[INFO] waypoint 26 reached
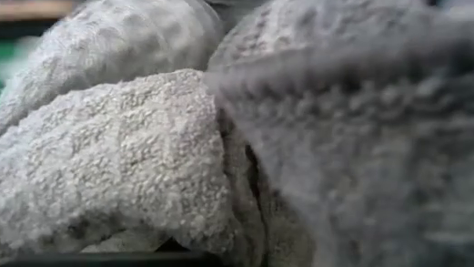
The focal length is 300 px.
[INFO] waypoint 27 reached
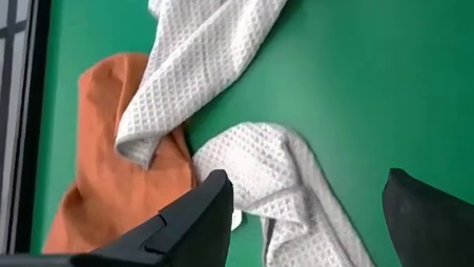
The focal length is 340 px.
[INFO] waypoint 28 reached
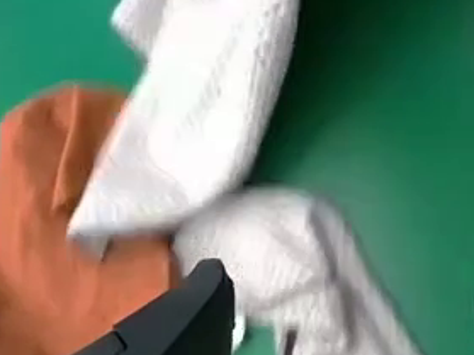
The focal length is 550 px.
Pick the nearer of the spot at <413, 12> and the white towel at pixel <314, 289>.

white towel at pixel <314, 289>

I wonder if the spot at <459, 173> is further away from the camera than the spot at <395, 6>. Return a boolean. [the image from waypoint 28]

False

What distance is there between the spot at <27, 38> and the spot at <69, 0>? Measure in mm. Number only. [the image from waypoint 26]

170

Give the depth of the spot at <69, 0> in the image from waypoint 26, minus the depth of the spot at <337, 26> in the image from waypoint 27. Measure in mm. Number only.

361

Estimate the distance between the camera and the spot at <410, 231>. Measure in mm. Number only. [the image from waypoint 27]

83

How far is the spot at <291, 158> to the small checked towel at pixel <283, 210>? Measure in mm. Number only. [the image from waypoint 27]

51

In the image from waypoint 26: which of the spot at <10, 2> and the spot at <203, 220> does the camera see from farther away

spot at <10, 2>

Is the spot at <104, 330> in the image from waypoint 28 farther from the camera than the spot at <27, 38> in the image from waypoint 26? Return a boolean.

False

